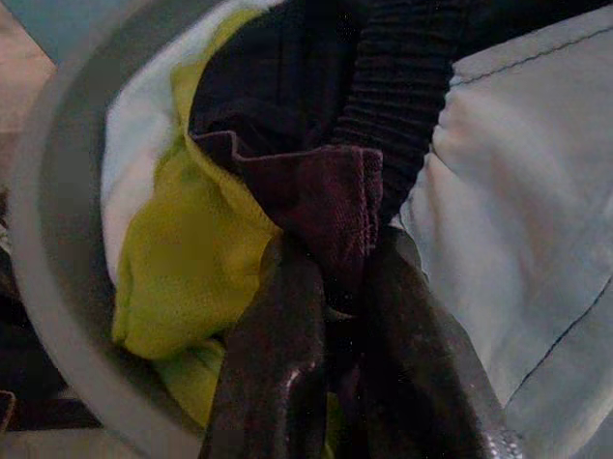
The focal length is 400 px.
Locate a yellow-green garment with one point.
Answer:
(175,253)

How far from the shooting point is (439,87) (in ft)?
0.328

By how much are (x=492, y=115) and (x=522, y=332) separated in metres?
0.051

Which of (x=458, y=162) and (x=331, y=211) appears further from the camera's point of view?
(x=458, y=162)

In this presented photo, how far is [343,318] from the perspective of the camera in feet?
0.250

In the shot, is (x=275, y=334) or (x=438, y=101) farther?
(x=438, y=101)

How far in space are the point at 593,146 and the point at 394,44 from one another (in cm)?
5.4

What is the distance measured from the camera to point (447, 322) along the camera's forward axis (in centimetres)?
6.4

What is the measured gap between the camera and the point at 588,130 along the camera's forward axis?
8.5 centimetres

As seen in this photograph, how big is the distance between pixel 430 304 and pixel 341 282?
1.7 cm

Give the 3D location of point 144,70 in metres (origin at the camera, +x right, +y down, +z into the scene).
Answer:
(-0.092, -0.090, 0.221)

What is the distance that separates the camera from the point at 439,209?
0.098 meters

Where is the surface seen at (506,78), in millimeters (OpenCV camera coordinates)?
(50, -37, 97)

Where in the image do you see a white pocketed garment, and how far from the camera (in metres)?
(518, 211), 0.090 metres

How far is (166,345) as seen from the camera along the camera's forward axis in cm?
11.9

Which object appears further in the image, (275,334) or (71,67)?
(71,67)

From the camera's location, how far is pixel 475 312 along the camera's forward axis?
9.0 cm

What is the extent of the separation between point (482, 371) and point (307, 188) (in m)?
0.043

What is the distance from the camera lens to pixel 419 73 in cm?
10.2
